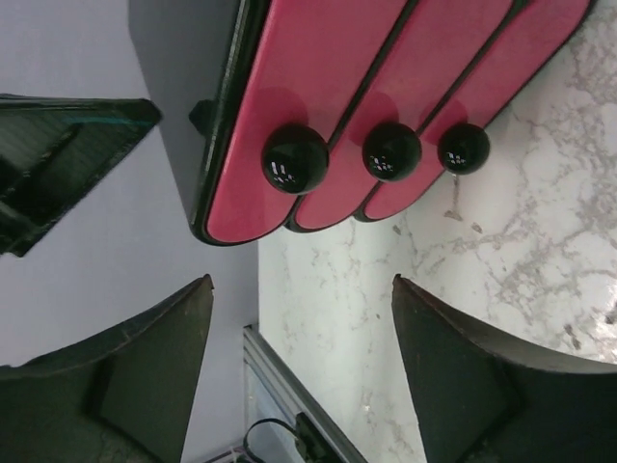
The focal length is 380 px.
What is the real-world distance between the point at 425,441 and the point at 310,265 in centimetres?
37.0

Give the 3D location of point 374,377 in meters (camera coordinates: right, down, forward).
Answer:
(0.071, 0.152, 0.394)

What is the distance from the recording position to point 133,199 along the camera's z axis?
21.47 inches

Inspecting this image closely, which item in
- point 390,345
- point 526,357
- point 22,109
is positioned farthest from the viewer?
point 390,345

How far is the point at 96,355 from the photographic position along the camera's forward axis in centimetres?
7.6

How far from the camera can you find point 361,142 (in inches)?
7.74

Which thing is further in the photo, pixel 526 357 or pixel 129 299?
pixel 129 299

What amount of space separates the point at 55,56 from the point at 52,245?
0.240 meters

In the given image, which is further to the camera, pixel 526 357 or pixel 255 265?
pixel 255 265

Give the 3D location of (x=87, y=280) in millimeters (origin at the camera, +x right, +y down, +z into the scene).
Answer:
(-319, 70, 545)

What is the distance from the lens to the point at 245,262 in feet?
2.238

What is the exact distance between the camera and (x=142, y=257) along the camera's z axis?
0.578m

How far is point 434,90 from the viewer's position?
0.185 metres

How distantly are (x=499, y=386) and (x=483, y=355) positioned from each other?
0.011 m

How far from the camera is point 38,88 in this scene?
0.445 metres

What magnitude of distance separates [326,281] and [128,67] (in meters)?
0.376

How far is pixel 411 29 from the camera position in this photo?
0.148m

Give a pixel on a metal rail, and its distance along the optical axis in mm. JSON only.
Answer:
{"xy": [290, 387], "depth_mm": 578}
